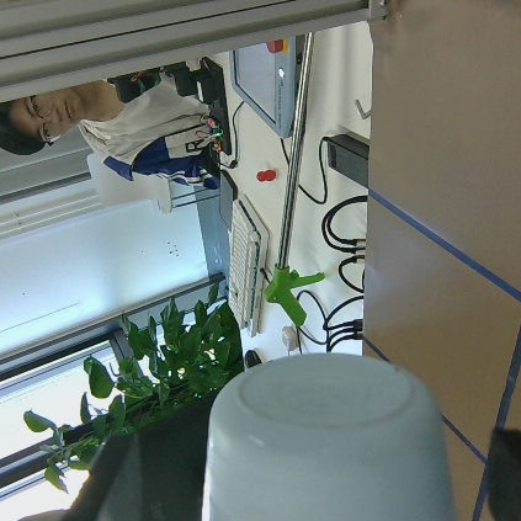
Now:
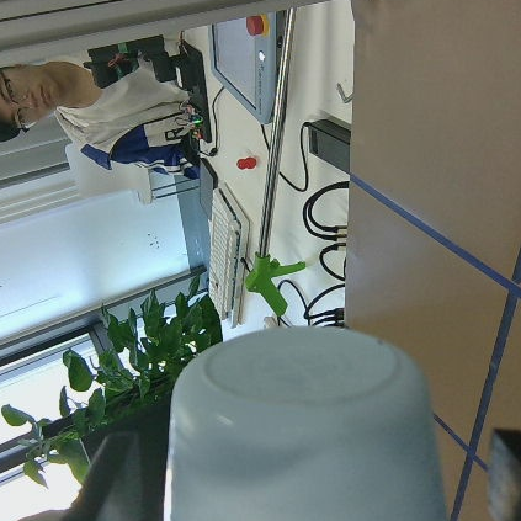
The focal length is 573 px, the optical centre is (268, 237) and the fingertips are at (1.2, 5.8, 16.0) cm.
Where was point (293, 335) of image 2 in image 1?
[317, 362]
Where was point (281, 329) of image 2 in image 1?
[304, 356]
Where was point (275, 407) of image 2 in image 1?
[300, 429]
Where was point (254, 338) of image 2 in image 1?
[281, 364]
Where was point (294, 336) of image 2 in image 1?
[318, 364]
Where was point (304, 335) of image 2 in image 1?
[327, 362]
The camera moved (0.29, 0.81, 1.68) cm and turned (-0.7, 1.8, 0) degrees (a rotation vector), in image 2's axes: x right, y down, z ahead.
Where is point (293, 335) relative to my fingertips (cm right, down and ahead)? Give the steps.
Same point in image 1: (317, 362)
Lens distortion: small
With the camera's turn undone = (317, 362) rotated by (0.7, -1.8, 0) degrees = (299, 354)
Disparity in y = 354 - 335 = 19 px
Pixels from centre = 354 - 237 = 117 px
Depth = (focal length * move down - pixels from centre * move ahead) / disparity = (573 * 0.81 - 117 * 1.68) / 19 = (464.13 - 196.56) / 19 = 267.57 / 19 = 14.1 cm
Right of the camera = (x - centre x) * depth / focal length = (293 - 268) * 14.1 / 573 = 0.6 cm
Down from the camera = (y - centre y) * depth / focal length = (335 - 237) * 14.1 / 573 = 2.4 cm
From the fingertips = (right, down, depth) - fingertips = (0.6, 2.4, 14.1) - (1.2, 5.8, 16.0) = (-0.6, -3.4, -1.9) cm
Would closing now pinch that exact spot? no
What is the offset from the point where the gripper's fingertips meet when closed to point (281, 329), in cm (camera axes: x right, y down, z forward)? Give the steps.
Same point in image 1: (304, 356)
Lens distortion: small
With the camera's turn undone = (304, 356) rotated by (0.7, -1.8, 0) degrees = (286, 349)
Disparity in y = 349 - 329 = 20 px
Pixels from centre = 349 - 237 = 112 px
Depth = (focal length * move down - pixels from centre * move ahead) / disparity = (573 * 0.81 - 112 * 1.68) / 20 = (464.13 - 188.16) / 20 = 275.97 / 20 = 13.8 cm
Right of the camera = (x - centre x) * depth / focal length = (281 - 268) * 13.8 / 573 = 0.3 cm
Down from the camera = (y - centre y) * depth / focal length = (329 - 237) * 13.8 / 573 = 2.2 cm
From the fingertips = (right, down, depth) - fingertips = (0.3, 2.2, 13.8) - (1.2, 5.8, 16.0) = (-0.9, -3.6, -2.2) cm
Would closing now pinch that exact spot? no
